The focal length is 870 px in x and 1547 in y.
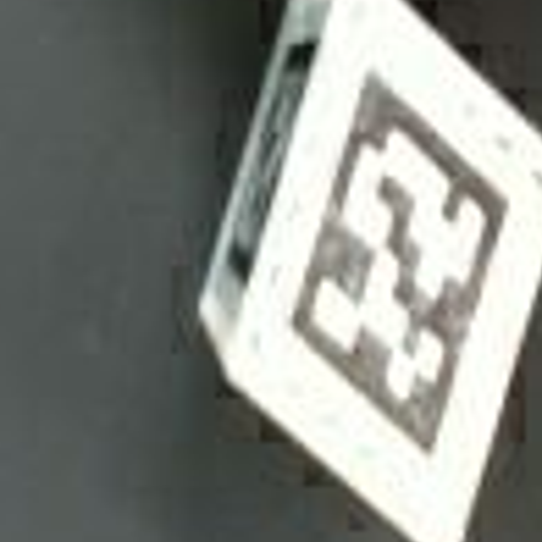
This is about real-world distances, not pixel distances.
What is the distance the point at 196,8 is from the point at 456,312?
47 mm

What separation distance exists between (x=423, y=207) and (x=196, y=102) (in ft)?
0.129

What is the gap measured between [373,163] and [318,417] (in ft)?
0.059

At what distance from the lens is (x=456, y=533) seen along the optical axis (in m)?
0.108

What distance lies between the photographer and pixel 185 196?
0.130 m

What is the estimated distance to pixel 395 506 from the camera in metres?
0.107

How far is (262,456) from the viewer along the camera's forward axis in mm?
135

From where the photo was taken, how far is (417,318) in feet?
0.348

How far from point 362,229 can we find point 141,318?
41 mm

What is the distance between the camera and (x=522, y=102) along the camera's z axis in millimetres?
139

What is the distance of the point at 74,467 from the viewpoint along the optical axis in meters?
0.130

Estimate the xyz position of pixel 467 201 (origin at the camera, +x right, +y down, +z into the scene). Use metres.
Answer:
(0.023, -0.005, 0.106)

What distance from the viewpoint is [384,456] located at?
10.6 centimetres

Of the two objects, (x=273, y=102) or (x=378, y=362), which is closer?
(x=378, y=362)

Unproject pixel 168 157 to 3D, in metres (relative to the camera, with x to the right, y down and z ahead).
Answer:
(-0.015, -0.010, 0.130)

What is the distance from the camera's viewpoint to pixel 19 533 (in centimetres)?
12.9

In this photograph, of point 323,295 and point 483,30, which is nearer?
point 323,295

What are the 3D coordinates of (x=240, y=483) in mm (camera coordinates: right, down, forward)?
(-5, 18, 135)

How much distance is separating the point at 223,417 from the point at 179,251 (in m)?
0.016
